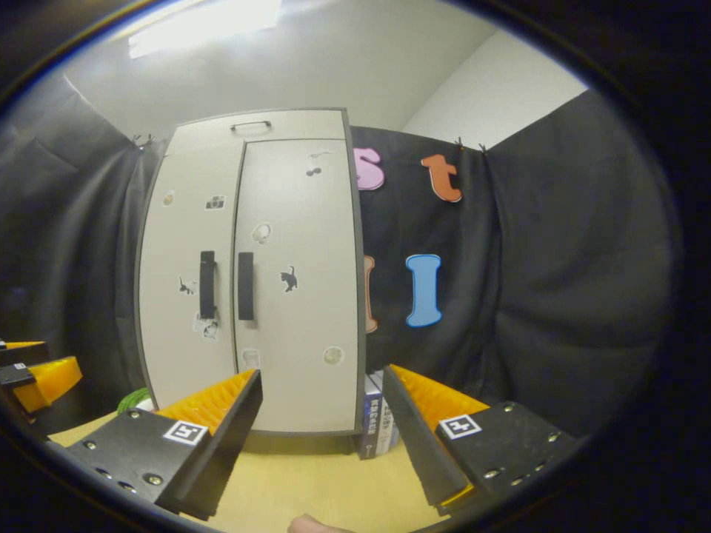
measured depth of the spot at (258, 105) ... 59.3 inches.
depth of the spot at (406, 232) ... 35.1 inches.
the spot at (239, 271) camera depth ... 16.3 inches.
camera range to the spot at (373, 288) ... 33.1 inches.
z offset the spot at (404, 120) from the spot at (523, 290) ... 45.5 inches.
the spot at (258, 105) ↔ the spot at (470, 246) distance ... 81.3 inches.
